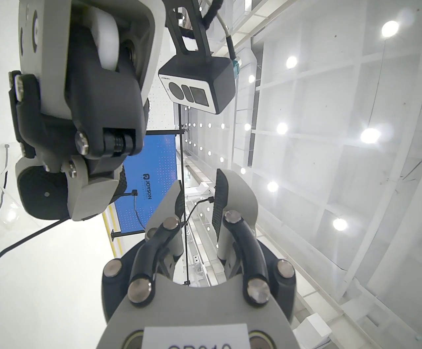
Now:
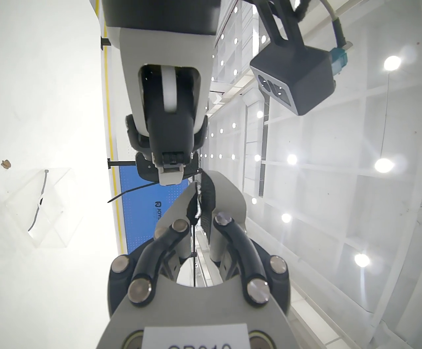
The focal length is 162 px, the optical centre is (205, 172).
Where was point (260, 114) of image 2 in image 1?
[252, 79]
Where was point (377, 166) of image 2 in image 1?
[363, 136]
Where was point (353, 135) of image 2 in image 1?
[344, 105]
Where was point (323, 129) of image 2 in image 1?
[315, 98]
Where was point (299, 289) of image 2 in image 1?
[281, 249]
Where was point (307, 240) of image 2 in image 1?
[291, 205]
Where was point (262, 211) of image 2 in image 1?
[250, 181]
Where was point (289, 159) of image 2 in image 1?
[279, 128]
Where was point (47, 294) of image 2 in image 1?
[28, 275]
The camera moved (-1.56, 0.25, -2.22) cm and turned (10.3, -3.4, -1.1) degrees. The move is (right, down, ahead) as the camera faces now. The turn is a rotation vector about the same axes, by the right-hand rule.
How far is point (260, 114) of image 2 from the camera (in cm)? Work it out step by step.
Match in image 1: (252, 79)
Lens distortion: small
Without the rotation = (252, 79) rotated by (-10.3, 3.4, 1.1) degrees = (260, 114)
Disparity in x = 260 − 260 = 0 px, too small to triangulate
Depth by eye ≈ 474.7 cm
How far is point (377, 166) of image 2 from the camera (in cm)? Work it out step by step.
Match in image 1: (363, 136)
Lens distortion: too large to triangulate
Depth by eye ≈ 237.1 cm
